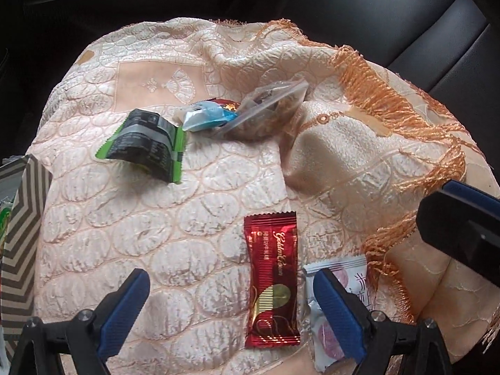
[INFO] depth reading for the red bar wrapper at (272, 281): 11.8 centimeters
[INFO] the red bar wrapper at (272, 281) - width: 2.8 centimeters
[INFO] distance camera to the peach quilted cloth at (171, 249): 13.0 centimeters
